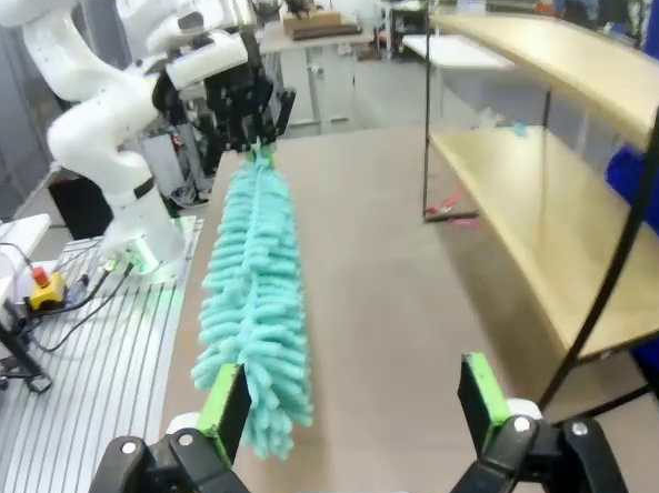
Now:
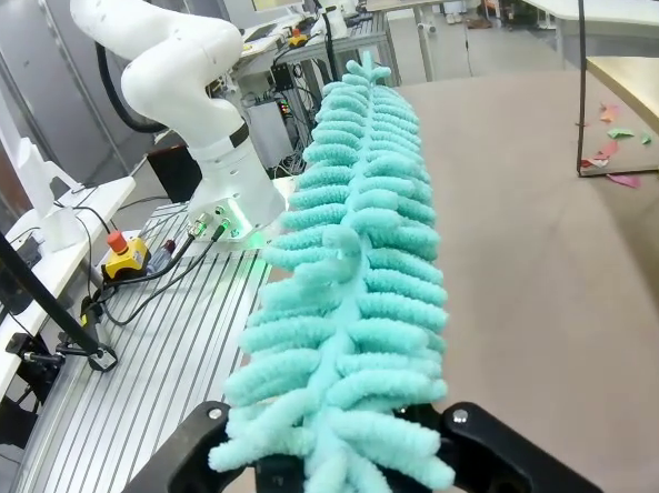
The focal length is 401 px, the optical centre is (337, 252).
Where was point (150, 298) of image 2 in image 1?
[74, 326]
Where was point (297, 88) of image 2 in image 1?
[190, 123]
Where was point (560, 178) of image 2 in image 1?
[410, 223]
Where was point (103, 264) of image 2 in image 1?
[27, 296]
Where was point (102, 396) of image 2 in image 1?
[42, 415]
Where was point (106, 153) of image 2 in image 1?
[3, 179]
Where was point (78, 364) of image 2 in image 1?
[15, 387]
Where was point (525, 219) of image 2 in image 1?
[377, 257]
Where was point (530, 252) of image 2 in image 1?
[380, 283]
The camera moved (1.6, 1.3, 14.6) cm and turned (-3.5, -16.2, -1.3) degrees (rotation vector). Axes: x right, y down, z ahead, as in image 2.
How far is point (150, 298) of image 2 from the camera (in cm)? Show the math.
Match in image 1: (74, 326)
Lens distortion: too large to triangulate
Depth by eye ~ 70.9 cm
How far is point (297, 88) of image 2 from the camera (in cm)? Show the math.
Match in image 1: (190, 123)
Lens distortion: too large to triangulate
Depth by eye ~ 219.4 cm
